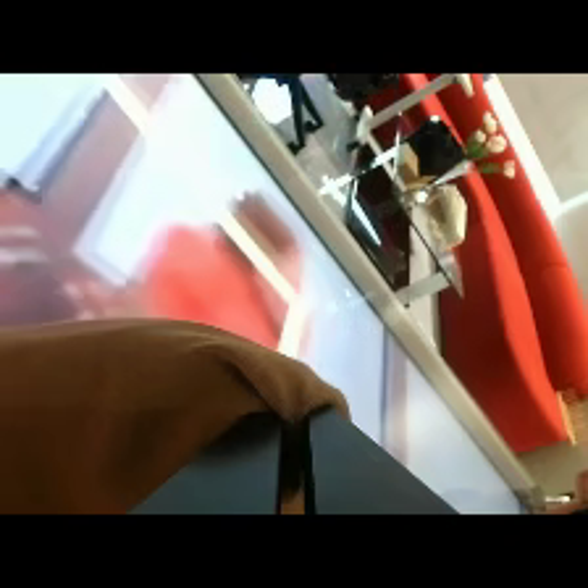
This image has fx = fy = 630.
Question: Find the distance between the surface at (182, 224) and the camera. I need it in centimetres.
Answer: 62.6 centimetres

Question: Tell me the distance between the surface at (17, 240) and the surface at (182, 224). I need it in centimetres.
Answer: 20.3 centimetres

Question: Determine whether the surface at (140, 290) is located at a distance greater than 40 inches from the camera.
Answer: no

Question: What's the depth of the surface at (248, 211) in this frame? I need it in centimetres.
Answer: 75.2 centimetres

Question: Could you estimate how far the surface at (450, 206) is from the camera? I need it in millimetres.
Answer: 2119 millimetres

